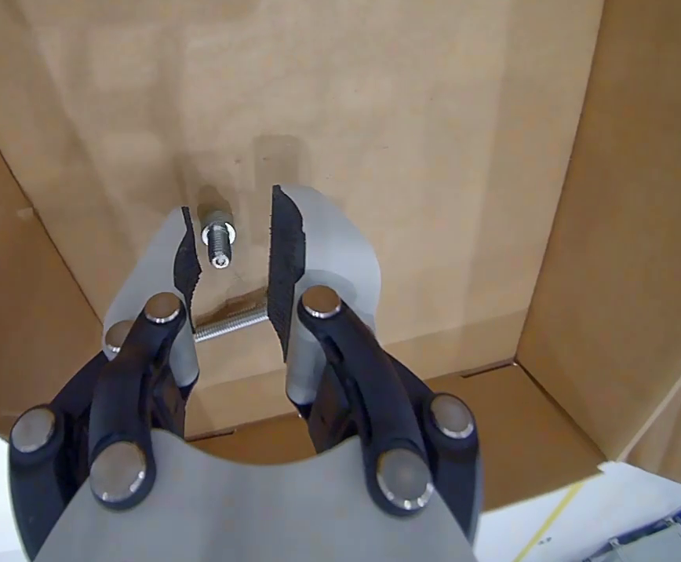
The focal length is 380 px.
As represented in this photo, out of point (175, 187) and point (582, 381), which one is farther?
point (582, 381)

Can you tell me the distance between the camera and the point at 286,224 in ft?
0.347

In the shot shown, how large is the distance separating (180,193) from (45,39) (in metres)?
0.058

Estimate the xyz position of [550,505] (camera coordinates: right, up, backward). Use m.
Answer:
(1.482, -1.603, -3.193)

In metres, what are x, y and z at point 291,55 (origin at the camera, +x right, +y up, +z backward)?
(-0.015, 0.066, -0.102)

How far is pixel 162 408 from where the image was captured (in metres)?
0.073

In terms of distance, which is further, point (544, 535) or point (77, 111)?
point (544, 535)

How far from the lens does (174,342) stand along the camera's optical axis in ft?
0.258

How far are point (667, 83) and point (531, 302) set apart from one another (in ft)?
0.386

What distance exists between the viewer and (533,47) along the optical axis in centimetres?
12.4

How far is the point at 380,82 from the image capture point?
11.6cm

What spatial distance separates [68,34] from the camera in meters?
0.079

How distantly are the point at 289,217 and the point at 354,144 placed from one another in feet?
0.137

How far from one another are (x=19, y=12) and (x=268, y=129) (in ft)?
0.245

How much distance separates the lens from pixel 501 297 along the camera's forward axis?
0.205 m

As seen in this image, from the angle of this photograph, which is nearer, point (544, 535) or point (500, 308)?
point (500, 308)

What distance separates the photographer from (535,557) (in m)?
4.238

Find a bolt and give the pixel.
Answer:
[219,246]
